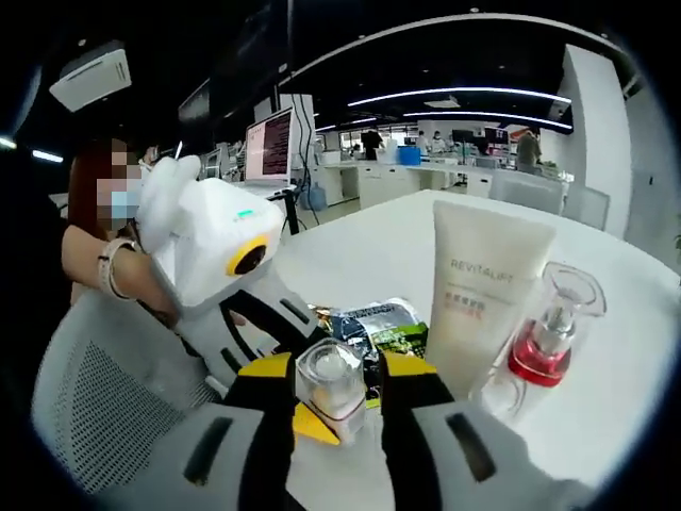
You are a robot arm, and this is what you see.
Query: Please estimate how far the surface at 437,204 lies from the surface at 186,316. Tell me briefly.
Result: approx 14.6 centimeters
Query: Distance of the surface at 443,308 from the lens? Tell me briefly.
Result: Roughly 10.7 centimeters.
Query: Depth of the surface at 284,363 from the viewer? Tell me briefly.
Result: 9.2 centimeters, roughly.
Query: Is the surface at 478,170 more remote from the camera than the surface at 437,204?
Result: Yes
Query: Please estimate how far the surface at 478,170 lies from the surface at 443,308. Tell me briefly.
Result: ~276.5 centimeters
Query: How far does the camera sit from the surface at 186,316? Answer in a sentence.
Result: It's about 10.2 centimeters away.
Query: Estimate the real-world distance between the surface at 482,275 and the surface at 284,363. Answer in a sentence.
Result: That's roughly 9.9 centimeters.
Query: From where this photo was taken, how far away is the surface at 482,275? Answer in a sentence.
Result: It's about 8.7 centimeters away.
